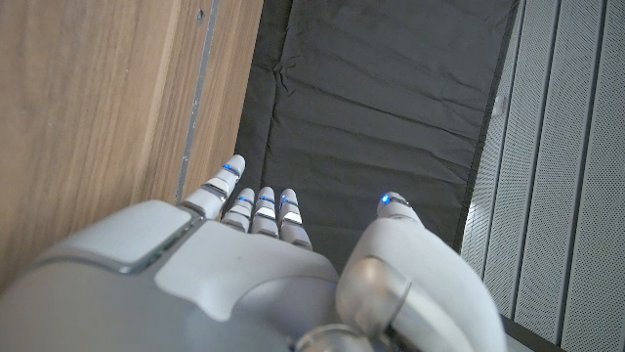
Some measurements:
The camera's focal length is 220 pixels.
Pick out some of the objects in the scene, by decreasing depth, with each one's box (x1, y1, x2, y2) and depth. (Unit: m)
1. grey perforated metal panel: [461, 1, 524, 277], 1.486 m
2. grey perforated metal panel: [484, 0, 559, 317], 1.325 m
3. black fabric sheet: [235, 0, 514, 270], 0.697 m
4. brown wooden panel: [184, 0, 263, 196], 0.359 m
5. brown wooden panel: [140, 0, 212, 202], 0.219 m

